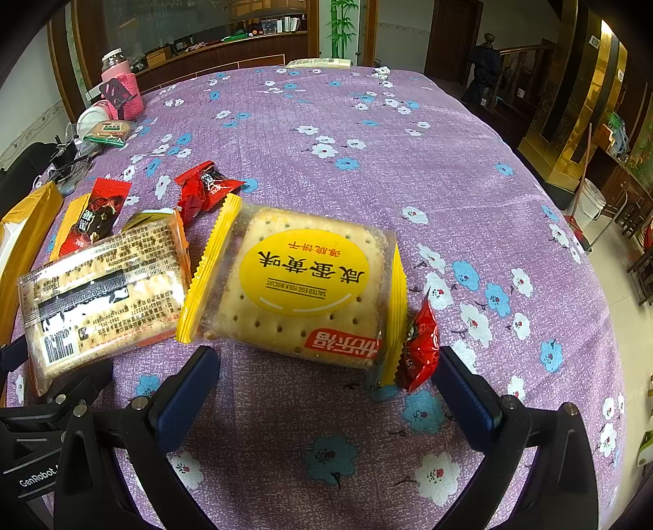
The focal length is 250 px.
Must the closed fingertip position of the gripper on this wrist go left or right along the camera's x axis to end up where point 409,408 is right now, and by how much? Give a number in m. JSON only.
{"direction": "right", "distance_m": 0.036}

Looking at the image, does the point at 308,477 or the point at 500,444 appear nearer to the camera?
the point at 500,444

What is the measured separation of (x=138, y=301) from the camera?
9.4cm

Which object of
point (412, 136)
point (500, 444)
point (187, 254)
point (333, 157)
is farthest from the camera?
point (412, 136)

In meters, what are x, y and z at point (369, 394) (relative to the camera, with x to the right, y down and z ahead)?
(0.020, 0.053, 0.100)

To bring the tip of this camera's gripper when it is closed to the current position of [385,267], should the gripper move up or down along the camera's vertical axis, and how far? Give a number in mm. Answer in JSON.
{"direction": "up", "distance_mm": 40}

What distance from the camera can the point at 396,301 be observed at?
0.108m

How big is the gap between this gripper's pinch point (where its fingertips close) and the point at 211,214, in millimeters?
118

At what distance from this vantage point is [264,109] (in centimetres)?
27.5

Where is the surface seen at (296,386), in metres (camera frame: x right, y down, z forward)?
(-0.013, 0.049, 0.102)

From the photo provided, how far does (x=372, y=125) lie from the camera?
9.51 inches

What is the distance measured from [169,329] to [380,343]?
9.5cm

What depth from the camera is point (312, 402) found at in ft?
0.321

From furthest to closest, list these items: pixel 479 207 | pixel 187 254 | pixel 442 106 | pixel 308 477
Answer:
1. pixel 442 106
2. pixel 479 207
3. pixel 187 254
4. pixel 308 477

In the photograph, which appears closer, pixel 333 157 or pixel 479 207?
pixel 479 207

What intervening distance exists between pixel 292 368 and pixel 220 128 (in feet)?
0.925

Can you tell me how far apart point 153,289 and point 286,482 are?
10.5 centimetres

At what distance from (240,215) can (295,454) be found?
0.117m

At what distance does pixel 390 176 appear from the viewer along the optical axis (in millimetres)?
186

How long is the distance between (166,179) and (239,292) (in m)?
0.167

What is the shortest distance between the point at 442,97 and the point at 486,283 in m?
0.391

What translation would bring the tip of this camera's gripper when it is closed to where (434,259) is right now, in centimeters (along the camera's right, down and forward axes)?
(6.4, -4.6, 1.1)

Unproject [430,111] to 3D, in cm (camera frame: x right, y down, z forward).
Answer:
(15.0, -23.4, 27.9)

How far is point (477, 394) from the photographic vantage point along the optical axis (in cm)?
6.6

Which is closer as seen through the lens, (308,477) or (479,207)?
(308,477)

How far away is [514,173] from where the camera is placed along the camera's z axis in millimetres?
198

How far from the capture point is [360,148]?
0.692 feet
